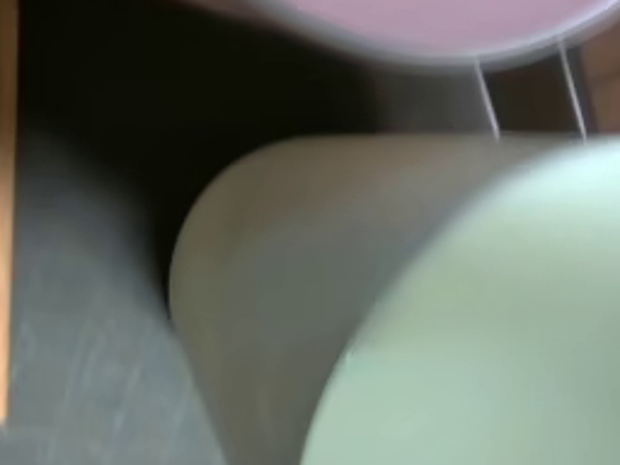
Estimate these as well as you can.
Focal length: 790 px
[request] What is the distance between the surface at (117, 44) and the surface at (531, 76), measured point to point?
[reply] about 8.8 centimetres
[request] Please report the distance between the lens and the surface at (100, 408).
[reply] about 15.7 centimetres
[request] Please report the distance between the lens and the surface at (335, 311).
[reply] about 7.9 centimetres
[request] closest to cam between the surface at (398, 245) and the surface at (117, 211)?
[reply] the surface at (398, 245)
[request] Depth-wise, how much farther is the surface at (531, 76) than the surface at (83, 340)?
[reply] about 2.3 centimetres
